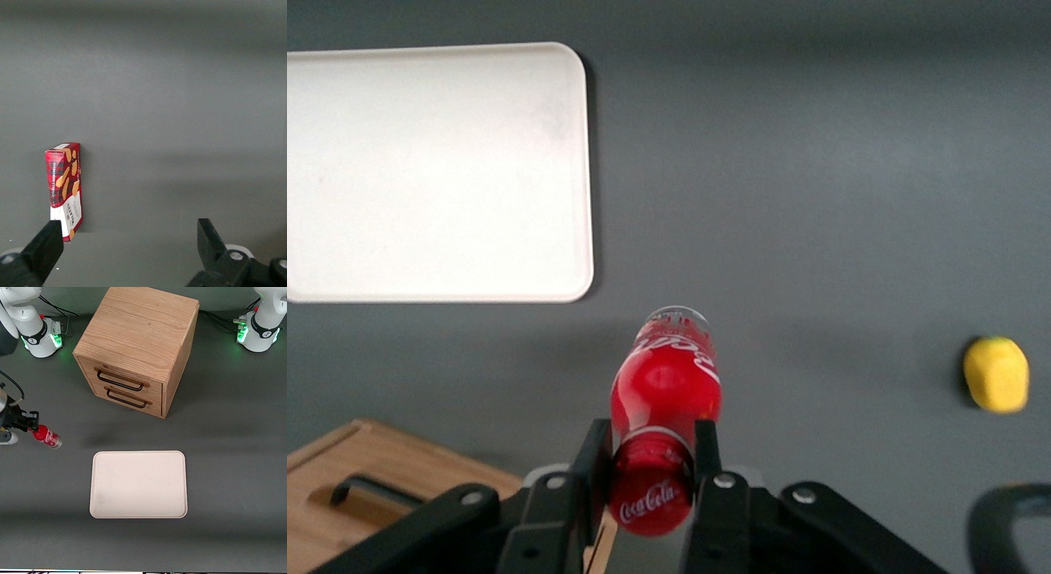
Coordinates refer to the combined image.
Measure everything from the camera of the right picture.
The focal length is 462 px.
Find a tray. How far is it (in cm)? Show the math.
Position in the image: (432, 173)
Edges: (440, 48), (441, 302)
Size in pixels = sqrt((441 - 440)**2 + (302 - 48)**2) = 254 px
Real size ~ 27.1 cm
Depth = focal length * real size / size in pixels = 462 * 27.1 / 254 = 49.3 cm
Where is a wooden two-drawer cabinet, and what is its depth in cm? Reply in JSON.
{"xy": [359, 492], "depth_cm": 43.7}
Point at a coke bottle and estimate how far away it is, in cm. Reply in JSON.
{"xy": [667, 388], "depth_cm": 19.5}
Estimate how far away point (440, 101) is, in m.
0.49
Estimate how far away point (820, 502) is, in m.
0.10
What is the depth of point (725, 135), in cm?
47.5
